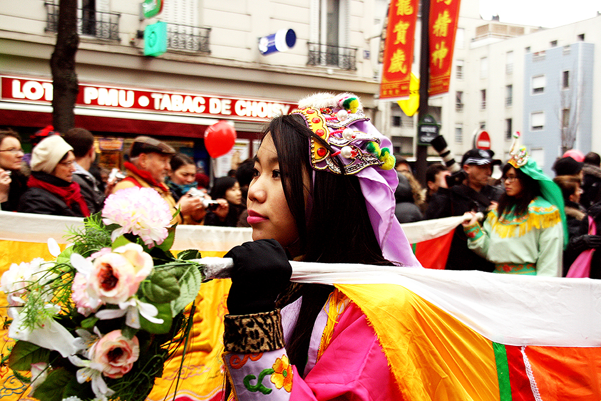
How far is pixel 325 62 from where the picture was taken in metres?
15.1

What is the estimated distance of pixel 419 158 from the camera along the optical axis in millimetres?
9547

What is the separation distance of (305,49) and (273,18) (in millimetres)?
1244

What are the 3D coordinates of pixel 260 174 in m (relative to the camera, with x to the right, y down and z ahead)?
(-0.13, -0.08, 1.64)

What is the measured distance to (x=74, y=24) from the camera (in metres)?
5.96

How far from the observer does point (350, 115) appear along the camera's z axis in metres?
1.73

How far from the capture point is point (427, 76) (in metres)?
9.04

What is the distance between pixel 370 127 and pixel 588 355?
1065 millimetres

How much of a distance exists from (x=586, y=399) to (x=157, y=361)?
1421 mm

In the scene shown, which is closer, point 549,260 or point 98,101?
point 549,260

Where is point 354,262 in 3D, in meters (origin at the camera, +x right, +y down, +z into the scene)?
(0.17, 0.20, 1.67)

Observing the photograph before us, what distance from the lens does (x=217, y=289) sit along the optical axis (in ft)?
10.3

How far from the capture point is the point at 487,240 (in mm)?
4496

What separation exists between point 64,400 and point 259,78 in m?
13.4

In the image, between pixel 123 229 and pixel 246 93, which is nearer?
pixel 123 229

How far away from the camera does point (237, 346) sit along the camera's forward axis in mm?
1264

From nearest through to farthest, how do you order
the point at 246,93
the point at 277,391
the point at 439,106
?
the point at 277,391 → the point at 246,93 → the point at 439,106

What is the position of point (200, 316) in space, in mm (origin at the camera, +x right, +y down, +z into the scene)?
(-569, 657, 3006)

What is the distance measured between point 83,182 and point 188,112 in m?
9.06

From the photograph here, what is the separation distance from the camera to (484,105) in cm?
4059

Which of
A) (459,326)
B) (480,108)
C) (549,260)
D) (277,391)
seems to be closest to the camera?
(277,391)

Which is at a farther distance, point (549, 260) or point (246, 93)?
point (246, 93)

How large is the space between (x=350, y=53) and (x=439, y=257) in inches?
455
